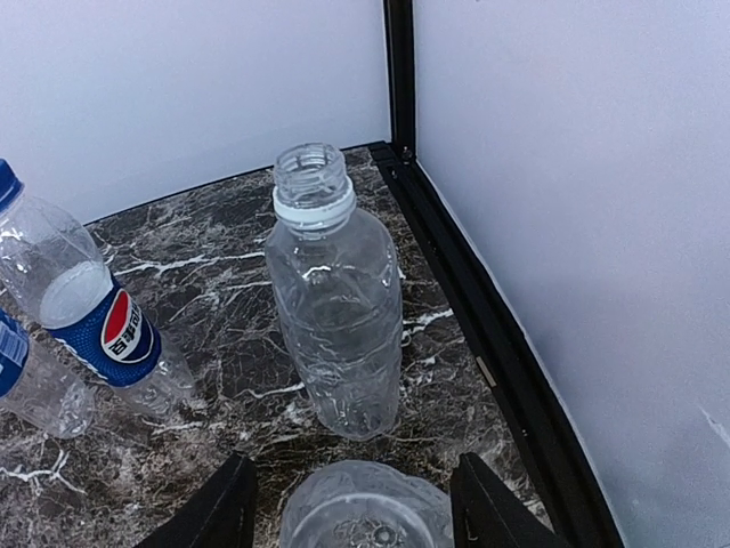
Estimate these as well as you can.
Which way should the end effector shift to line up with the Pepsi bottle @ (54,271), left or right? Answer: Left.
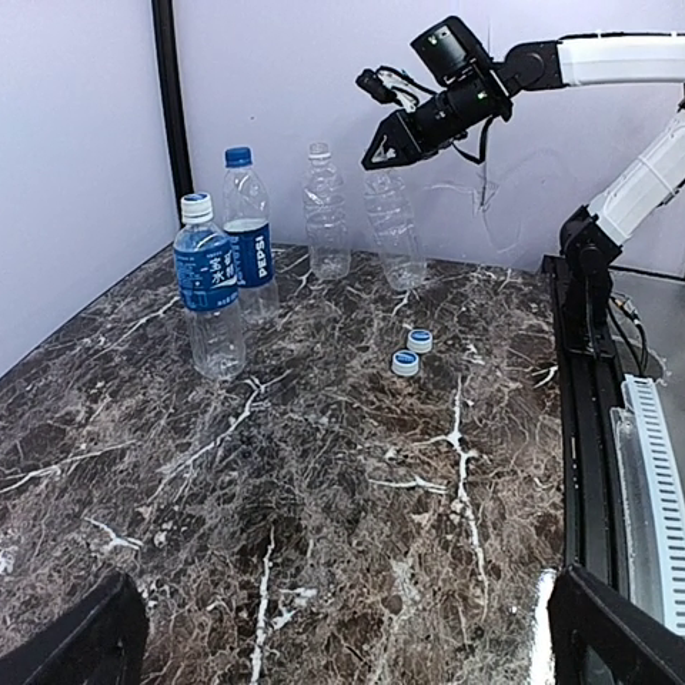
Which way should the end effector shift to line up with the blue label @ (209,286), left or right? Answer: Left.
